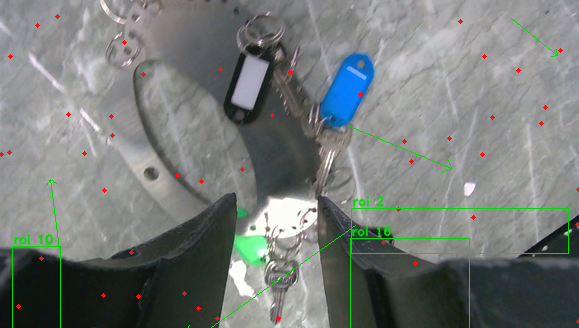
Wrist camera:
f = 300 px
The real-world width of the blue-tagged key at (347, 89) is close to two centimetres.
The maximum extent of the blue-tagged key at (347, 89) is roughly five centimetres.
